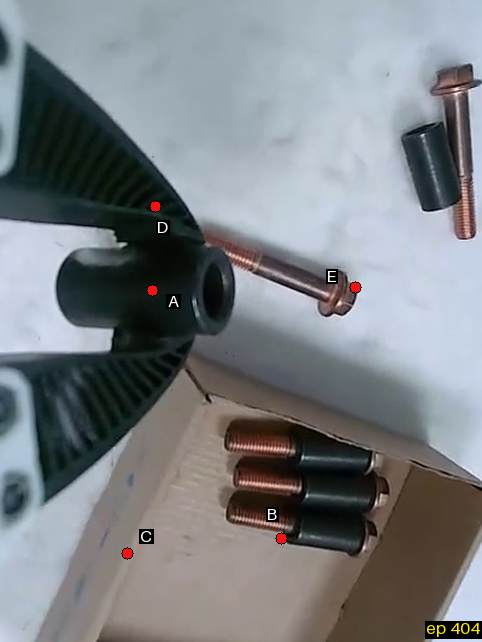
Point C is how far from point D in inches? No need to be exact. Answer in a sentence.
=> In the real scene, point D and point C are separated by 5 inches, point to point.
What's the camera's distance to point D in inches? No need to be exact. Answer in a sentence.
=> The camera depth at point D is 4 inches.
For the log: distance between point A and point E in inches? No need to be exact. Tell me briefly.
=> Straight-line distance, point A to point E: 6 inches.
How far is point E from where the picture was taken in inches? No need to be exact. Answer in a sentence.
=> From the look of it, point E is 9 inches from the camera.
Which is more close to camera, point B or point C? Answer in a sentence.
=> Of point B and point C, the shallower in depth is point C.
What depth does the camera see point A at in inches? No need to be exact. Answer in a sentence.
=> The photo places point A at a depth of 5 inches.
